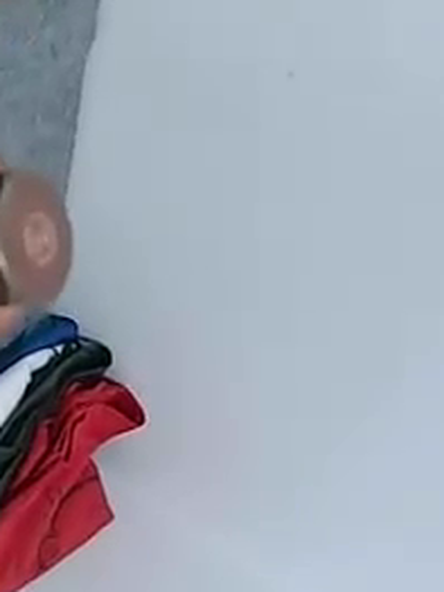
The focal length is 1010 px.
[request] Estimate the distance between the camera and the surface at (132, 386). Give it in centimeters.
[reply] 81.6
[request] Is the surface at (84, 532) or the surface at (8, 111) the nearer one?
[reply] surface at (8, 111)
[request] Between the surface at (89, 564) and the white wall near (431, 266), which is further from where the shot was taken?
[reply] surface at (89, 564)
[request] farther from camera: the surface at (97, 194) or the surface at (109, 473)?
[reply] surface at (109, 473)
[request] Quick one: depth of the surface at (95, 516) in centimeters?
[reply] 85.4
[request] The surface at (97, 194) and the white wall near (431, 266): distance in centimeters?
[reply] 23.6
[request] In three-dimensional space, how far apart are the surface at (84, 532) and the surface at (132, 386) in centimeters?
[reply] 13.6
